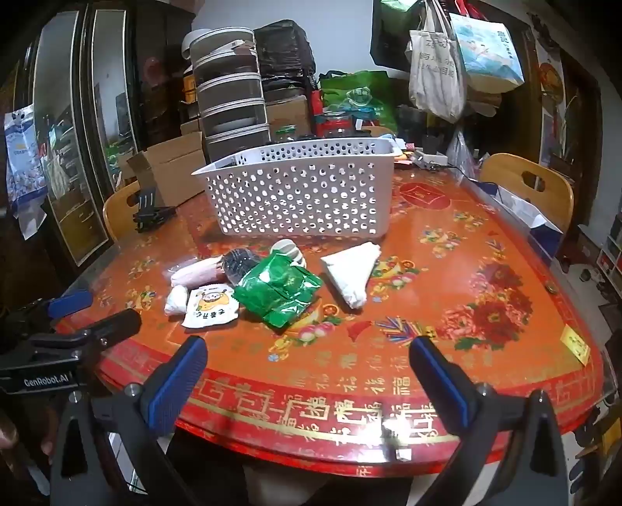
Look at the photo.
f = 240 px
Operator: Could you estimate how far the point at column 499, row 355 is from the camera? Answer in cm.
Robot: 15.4 centimetres
Operator: please estimate depth for the point at column 171, row 153
Answer in cm.
Robot: 54.8 centimetres
Operator: What's the z-distance of the point at column 455, row 303 from the camera? Answer in cm.
Robot: 21.5 centimetres
Operator: Looking at this photo, what's the depth of the point at column 439, row 443? Answer in cm.
Robot: 11.4 centimetres
Operator: Guess how far the point at column 457, row 289 is from the lens. Answer in cm.
Robot: 23.1 centimetres
Operator: Compared with the point at column 456, row 267, is the point at column 142, row 352 farther from the camera?
Robot: no
Operator: How much is the distance from the point at column 499, row 355 to the point at column 171, row 153? Answer in cm.
Robot: 79.8 centimetres
Operator: Measure how far the point at column 455, row 303 and the point at column 142, row 352 are from each other. Answer in cm.
Robot: 34.7 centimetres
